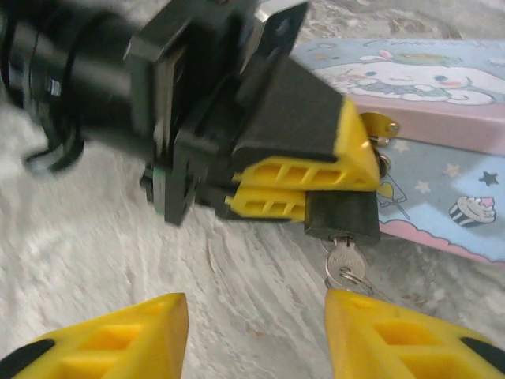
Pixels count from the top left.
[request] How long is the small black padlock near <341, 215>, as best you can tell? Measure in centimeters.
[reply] about 3.1 centimeters
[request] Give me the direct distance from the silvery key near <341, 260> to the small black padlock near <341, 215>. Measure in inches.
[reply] about 0.7 inches
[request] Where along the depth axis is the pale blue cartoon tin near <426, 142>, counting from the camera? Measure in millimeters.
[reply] about 135 millimeters
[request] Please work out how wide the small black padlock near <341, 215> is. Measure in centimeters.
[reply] about 1.9 centimeters
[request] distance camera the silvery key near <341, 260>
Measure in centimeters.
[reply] about 12.4 centimeters
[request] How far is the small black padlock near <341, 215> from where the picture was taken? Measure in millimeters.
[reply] about 128 millimeters
